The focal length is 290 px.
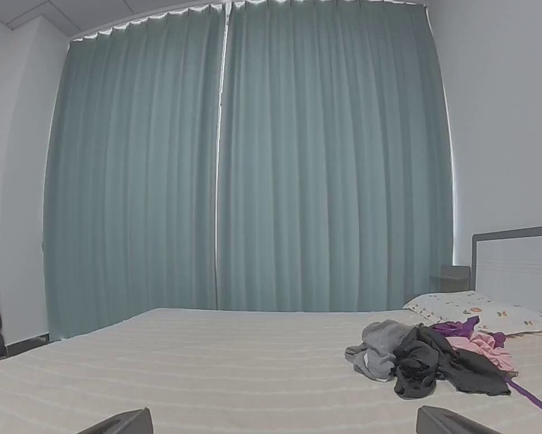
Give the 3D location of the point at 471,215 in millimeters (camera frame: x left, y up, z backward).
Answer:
(-1280, 54, -1624)

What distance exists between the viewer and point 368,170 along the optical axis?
198.0 cm

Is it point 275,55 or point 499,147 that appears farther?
point 275,55

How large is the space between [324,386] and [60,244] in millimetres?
2497

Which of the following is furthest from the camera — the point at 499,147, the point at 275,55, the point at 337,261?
the point at 275,55

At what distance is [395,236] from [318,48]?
5.106 feet

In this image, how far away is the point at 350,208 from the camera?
1956mm

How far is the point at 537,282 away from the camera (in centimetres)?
95.5

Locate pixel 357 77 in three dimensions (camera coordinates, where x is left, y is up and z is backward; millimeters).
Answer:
(-637, 1074, -2084)

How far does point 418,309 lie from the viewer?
4.555ft

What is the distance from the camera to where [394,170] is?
1.966 m

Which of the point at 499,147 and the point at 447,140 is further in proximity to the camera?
the point at 447,140

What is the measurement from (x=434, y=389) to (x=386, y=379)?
0.123 meters

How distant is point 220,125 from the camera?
2.128 m

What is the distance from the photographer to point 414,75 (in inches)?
80.61

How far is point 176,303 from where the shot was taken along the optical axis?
6.549 ft

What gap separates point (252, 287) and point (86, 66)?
2.559 m

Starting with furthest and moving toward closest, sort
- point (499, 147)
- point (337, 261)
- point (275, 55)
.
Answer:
point (275, 55) > point (337, 261) > point (499, 147)

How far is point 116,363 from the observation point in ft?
2.376

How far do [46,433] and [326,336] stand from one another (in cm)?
95.9

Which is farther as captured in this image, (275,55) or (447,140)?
(275,55)

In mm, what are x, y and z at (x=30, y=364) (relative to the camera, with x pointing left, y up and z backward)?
(725, -397, -633)

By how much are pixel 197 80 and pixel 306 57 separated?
0.850m
